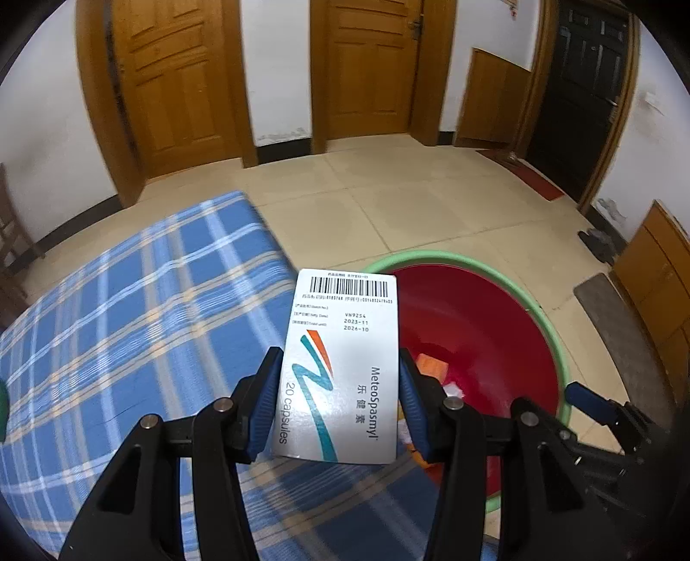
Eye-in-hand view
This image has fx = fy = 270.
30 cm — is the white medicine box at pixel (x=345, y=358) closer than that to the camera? Yes.
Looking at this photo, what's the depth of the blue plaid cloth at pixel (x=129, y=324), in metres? 0.176 m.
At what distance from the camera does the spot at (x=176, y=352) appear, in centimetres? 16.4 cm.
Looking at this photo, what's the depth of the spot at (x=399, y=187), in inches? 52.4 in.
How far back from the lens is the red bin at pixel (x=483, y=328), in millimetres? 288 mm.
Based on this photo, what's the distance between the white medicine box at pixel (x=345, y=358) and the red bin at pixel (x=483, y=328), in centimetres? 25.2 cm.
